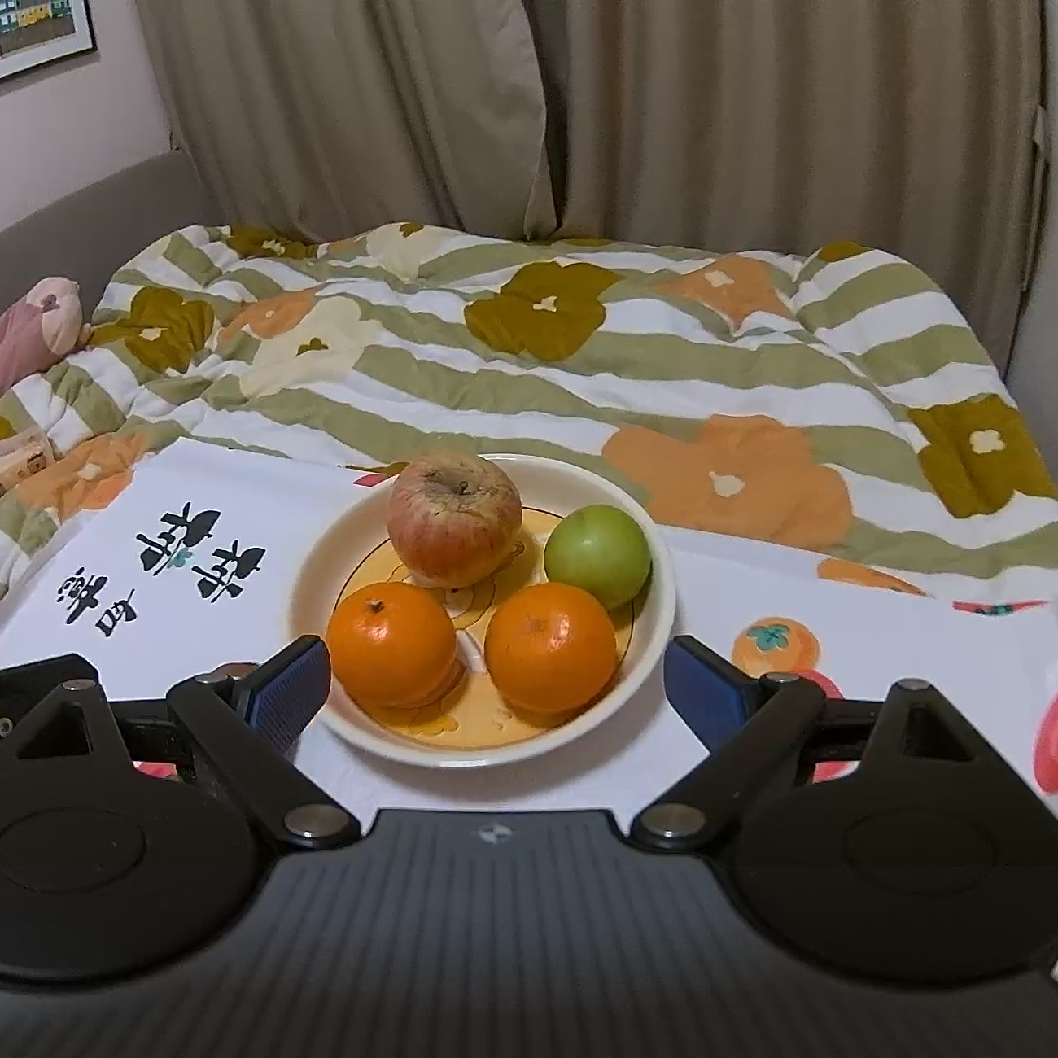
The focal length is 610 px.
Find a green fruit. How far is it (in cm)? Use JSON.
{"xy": [597, 554], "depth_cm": 28.4}
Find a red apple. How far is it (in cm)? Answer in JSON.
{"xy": [454, 521], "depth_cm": 29.4}
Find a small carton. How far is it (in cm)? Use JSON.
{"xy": [7, 464], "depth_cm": 77.8}
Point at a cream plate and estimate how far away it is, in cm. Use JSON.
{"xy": [313, 570], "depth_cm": 32.9}
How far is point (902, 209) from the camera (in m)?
0.929
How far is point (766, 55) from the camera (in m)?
0.835
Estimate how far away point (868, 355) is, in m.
0.785
